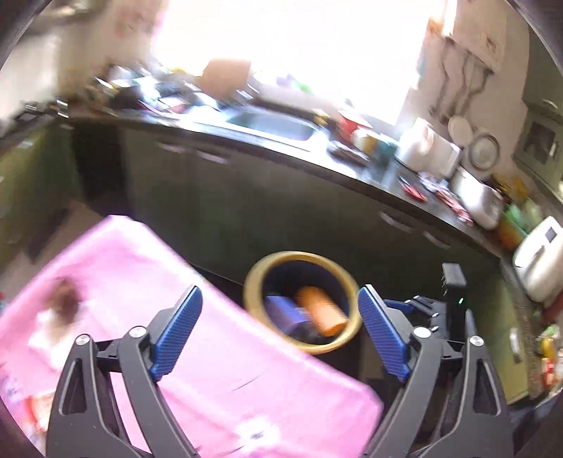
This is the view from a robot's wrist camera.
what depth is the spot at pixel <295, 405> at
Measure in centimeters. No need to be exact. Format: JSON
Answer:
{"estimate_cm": 21}
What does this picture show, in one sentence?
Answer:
It shows a tilted view of a kitchen, seen past the two fingers of a gripper.
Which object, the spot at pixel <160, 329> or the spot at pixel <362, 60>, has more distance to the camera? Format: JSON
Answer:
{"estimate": "spot at pixel <362, 60>"}
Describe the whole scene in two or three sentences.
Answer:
A gripper with two padded fingers reaches over a table with a pale pink covering in a kitchen. Behind it, a dark counter runs under a bright window, with a sink and assorted kitchen items on top. A round yellow-rimmed container holding orange and bluish items sits beyond the table.
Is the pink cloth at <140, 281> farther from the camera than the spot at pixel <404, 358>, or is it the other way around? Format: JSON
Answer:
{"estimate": "pink cloth at <140, 281>"}
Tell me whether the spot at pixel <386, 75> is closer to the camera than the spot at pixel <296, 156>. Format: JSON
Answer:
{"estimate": false}
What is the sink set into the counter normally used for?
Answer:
It is normally used for washing dishes, food or hands.
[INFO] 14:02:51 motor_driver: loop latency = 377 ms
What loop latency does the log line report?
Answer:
377 ms
